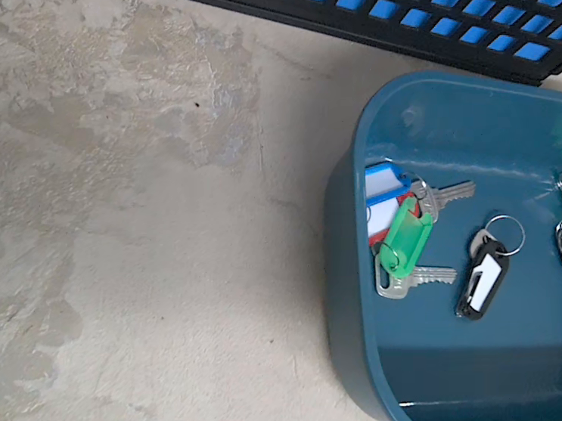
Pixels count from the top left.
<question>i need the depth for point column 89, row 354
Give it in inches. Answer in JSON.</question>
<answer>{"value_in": 8.8}</answer>
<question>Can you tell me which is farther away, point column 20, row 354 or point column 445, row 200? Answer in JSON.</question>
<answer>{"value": "point column 445, row 200"}</answer>
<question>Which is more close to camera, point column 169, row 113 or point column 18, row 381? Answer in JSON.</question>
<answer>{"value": "point column 18, row 381"}</answer>
